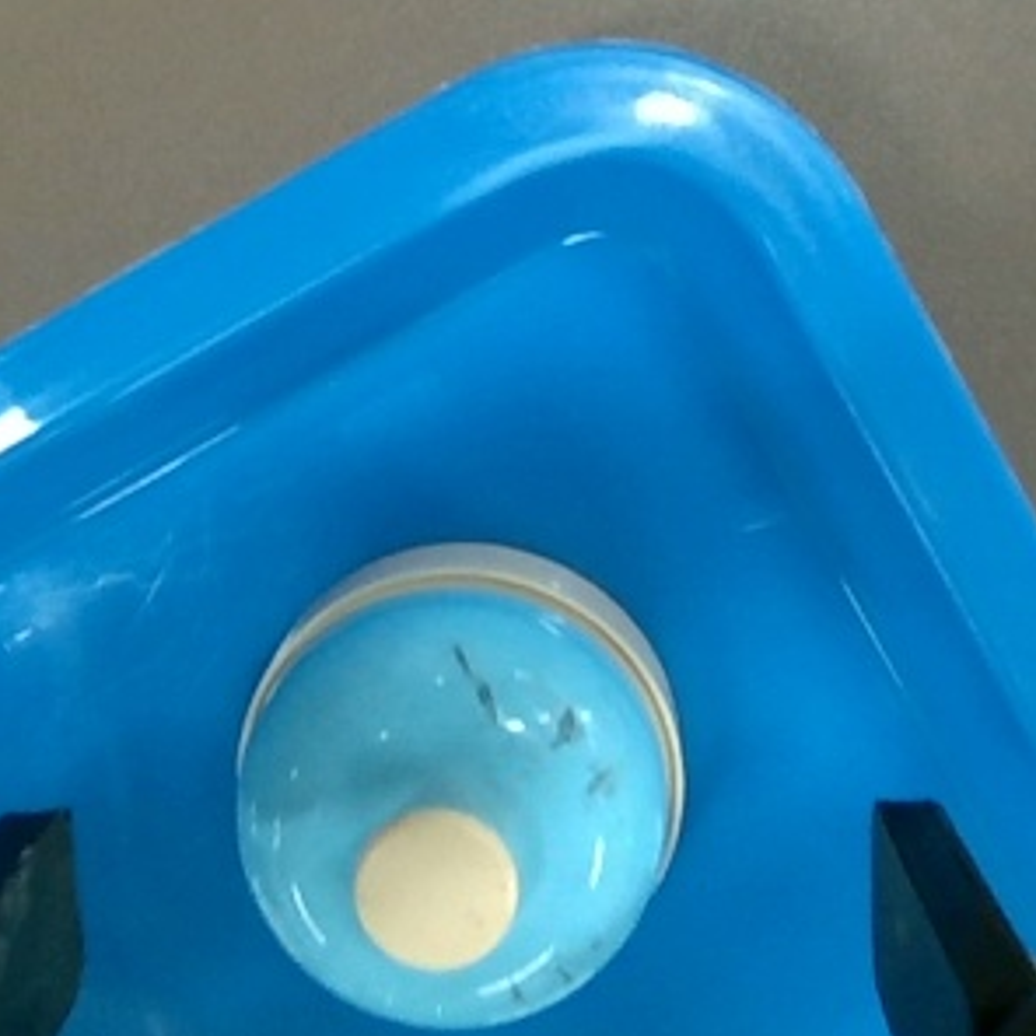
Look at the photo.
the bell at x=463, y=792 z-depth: 7 in
